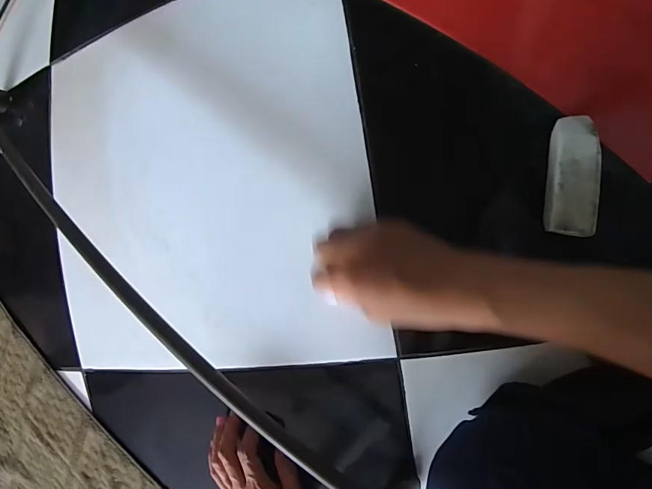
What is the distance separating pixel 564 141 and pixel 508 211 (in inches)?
2.87

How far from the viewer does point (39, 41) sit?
0.51m

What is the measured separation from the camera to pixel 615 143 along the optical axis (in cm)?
32.5

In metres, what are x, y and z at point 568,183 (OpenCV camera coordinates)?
(0.176, -0.045, 0.303)

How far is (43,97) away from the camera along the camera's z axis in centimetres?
51.9

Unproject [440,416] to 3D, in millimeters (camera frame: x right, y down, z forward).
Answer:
(102, 156, 389)

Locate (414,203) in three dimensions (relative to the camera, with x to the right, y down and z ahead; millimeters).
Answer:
(73, -34, 379)

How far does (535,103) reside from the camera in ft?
1.12

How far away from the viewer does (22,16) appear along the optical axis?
0.53 metres

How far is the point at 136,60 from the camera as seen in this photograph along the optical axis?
0.46m

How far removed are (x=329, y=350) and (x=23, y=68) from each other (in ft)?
1.89

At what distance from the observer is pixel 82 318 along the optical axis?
518mm

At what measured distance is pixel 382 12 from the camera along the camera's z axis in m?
0.38

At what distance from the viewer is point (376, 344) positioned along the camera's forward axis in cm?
39.7
